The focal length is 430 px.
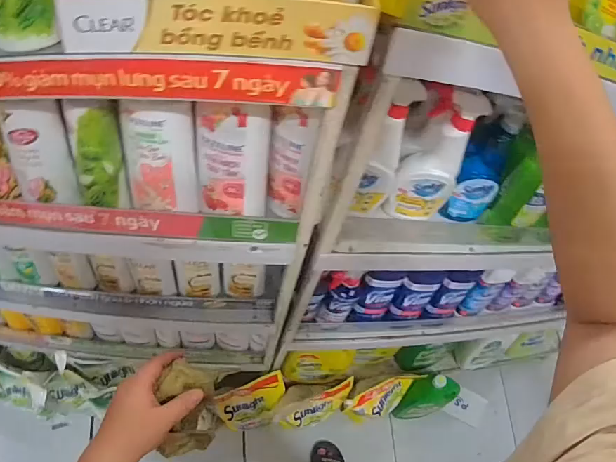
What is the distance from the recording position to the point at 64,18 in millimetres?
300

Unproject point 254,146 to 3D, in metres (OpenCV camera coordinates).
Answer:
(-0.065, -0.102, 0.513)

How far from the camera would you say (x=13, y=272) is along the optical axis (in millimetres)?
729

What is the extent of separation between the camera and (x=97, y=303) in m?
0.806

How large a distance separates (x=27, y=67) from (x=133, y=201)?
10.39 inches

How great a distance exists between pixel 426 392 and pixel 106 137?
1.233 m

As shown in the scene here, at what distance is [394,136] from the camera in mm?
585

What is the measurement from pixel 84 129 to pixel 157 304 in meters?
0.470

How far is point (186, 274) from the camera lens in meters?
0.793

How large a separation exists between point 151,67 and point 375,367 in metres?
1.284

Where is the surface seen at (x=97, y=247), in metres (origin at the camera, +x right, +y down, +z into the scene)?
(-0.351, 0.034, 0.662)

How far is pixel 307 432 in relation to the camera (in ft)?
4.501

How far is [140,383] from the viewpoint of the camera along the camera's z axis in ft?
1.277

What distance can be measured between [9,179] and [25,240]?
202mm

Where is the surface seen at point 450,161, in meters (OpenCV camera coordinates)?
(0.220, -0.105, 0.637)

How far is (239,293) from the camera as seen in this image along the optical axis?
84.8 centimetres

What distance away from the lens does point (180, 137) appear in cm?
49.8
